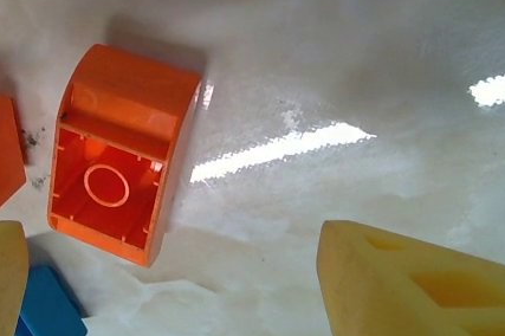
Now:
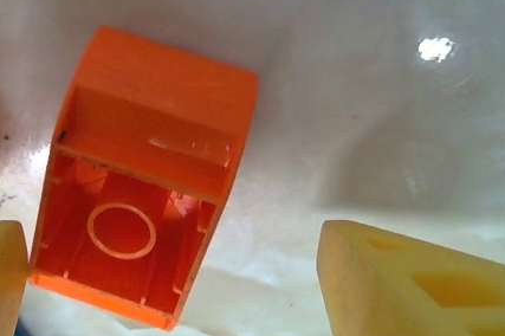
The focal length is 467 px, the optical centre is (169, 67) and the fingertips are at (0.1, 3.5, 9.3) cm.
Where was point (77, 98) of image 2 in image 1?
[73, 92]
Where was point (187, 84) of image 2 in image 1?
[147, 82]
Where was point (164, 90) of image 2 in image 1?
[131, 86]
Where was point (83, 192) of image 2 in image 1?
[84, 159]
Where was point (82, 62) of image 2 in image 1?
[77, 68]
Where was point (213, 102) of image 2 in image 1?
[163, 94]
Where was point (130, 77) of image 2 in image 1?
[110, 78]
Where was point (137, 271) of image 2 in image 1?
[119, 216]
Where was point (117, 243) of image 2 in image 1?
[104, 195]
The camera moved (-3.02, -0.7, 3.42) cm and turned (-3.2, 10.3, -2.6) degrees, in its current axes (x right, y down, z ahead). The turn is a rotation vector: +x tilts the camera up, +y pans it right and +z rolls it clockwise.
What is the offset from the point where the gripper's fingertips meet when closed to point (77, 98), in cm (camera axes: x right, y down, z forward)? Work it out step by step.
Match in image 1: (73, 92)
Lens distortion: small
Without the rotation = (73, 92) rotated by (3.2, -10.3, 2.6) degrees = (-19, 60)
Parallax in x = -19 - 77 = -96 px
Pixels from centre = -19 - 169 = -188 px
Depth = (focal length * move right - pixels from centre * move ahead) / parallax = (467 * (-3.02) - (-188) * 3.42) / (-96) = (-1410.34 - (-642.96)) / (-96) = -767.38 / (-96) = 8.0 cm
Right of the camera = (x - centre x) * depth / focal length = (77 - 169) * 8.0 / 467 = -1.6 cm
Down from the camera = (y - centre y) * depth / focal length = (98 - 67) * 8.0 / 467 = 0.5 cm
From the fingertips = (right, down, depth) - fingertips = (-1.6, 0.5, 8.0) - (0.1, 3.5, 9.3) = (-1.7, -3.0, -1.3) cm
Between the fingers? no
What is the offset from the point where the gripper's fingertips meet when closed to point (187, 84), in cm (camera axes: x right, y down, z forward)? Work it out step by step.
Match in image 1: (147, 82)
Lens distortion: small
Without the rotation = (147, 82) rotated by (3.2, -10.3, 2.6) degrees = (61, 53)
Parallax in x = 61 - 187 = -126 px
Pixels from centre = 61 - 169 = -108 px
Depth = (focal length * move right - pixels from centre * move ahead) / parallax = (467 * (-3.02) - (-108) * 3.42) / (-126) = (-1410.34 - (-369.36)) / (-126) = -1040.98 / (-126) = 8.3 cm
Right of the camera = (x - centre x) * depth / focal length = (187 - 169) * 8.3 / 467 = 0.3 cm
Down from the camera = (y - centre y) * depth / focal length = (84 - 67) * 8.3 / 467 = 0.3 cm
From the fingertips = (right, down, depth) - fingertips = (0.3, 0.3, 8.3) - (0.1, 3.5, 9.3) = (0.2, -3.2, -1.0) cm
Between the fingers? no
